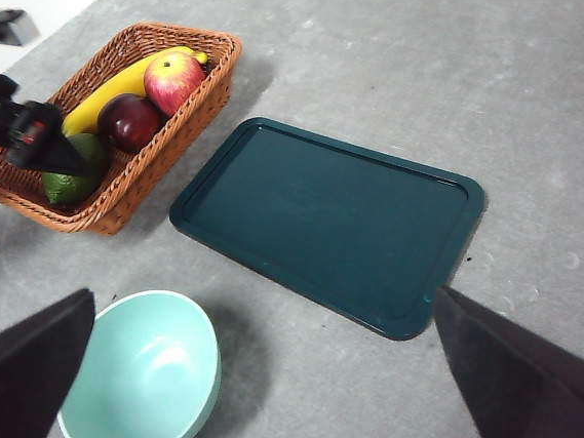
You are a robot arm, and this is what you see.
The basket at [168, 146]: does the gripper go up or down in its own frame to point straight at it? Down.
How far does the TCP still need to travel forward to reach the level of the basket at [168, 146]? 364 millimeters.
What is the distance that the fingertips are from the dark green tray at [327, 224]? 302 millimeters.
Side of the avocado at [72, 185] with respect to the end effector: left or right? Left.
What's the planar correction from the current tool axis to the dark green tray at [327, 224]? 58 millimeters to the right / 109 millimeters down.
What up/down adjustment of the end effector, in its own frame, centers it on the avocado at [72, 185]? 94 millimeters down.
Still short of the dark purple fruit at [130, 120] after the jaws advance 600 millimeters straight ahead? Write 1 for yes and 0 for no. 0
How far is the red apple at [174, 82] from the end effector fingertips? 415 millimeters.
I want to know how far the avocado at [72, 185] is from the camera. 474 millimeters.
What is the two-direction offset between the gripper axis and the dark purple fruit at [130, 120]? 141 millimeters to the left / 36 millimeters down.
